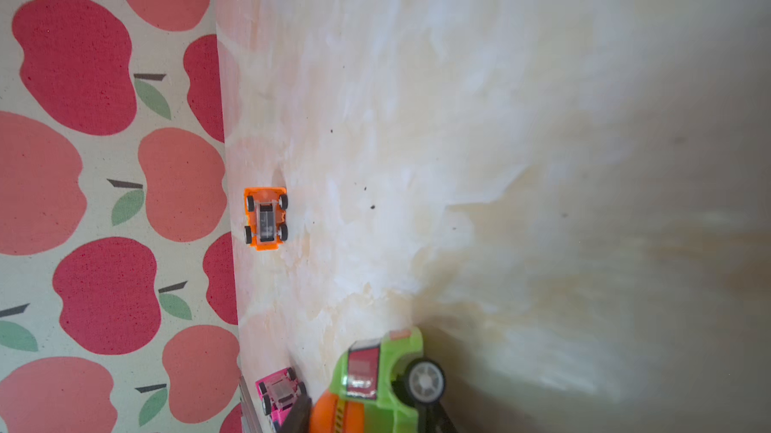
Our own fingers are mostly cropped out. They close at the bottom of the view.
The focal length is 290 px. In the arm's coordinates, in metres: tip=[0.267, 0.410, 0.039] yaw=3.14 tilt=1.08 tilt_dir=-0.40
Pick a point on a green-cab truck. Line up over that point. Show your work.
Green-cab truck: pixel (376, 413)
Spot straight below the gripper: (416, 385)
Gap right in the picture ≈ 0.013 m (as if seen from straight overhead; perspective puts the point's pixel left of the landing spot)
Gap up in the picture ≈ 0.008 m (as if seen from straight overhead; perspective puts the point's pixel below the landing spot)
Picture right, in the arm's axes = (cos(yaw), sin(yaw)) = (cos(3.14), sin(3.14)) = (-1.000, 0.002)
Picture up, in the arm's axes = (-sin(yaw), cos(yaw)) = (-0.002, -1.000)
Move = gap right * picture right + gap up * picture up = 0.013 * (-1.000, 0.002) + 0.008 * (-0.002, -1.000) = (-0.013, -0.008) m
Target = tip + move = (0.267, 0.410) + (-0.013, -0.008) = (0.254, 0.402) m
Length of the move = sqrt((-0.013)^2 + (-0.008)^2) = 0.015 m
Lined up before the move (within 0.02 m)? 0.015 < 0.02, so yes
